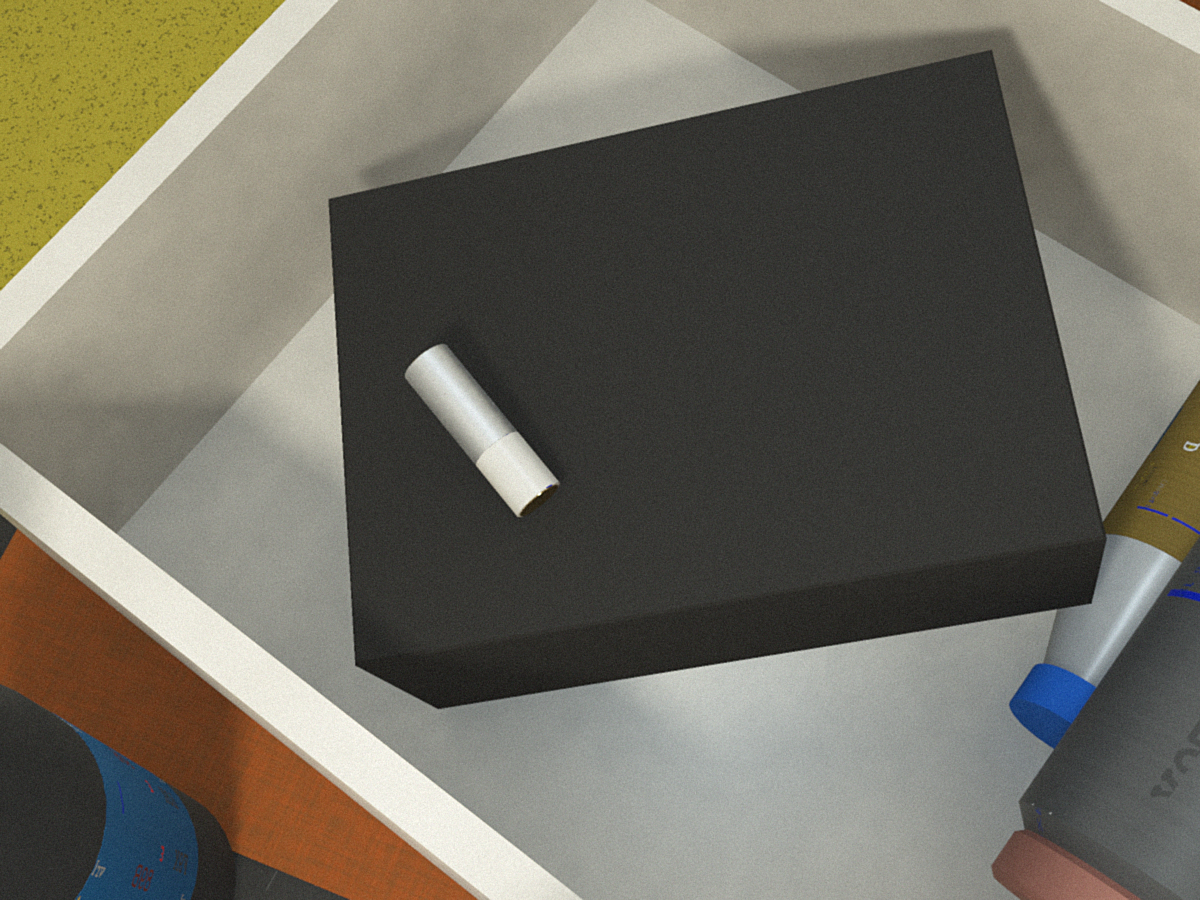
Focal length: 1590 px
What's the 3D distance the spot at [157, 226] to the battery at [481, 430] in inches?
4.3

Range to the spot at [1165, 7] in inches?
17.1

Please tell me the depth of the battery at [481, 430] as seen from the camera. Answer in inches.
16.5

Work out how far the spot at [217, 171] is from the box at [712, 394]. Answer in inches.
6.0

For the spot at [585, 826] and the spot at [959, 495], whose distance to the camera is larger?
spot at [585, 826]

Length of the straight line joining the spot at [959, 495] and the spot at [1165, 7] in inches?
5.9

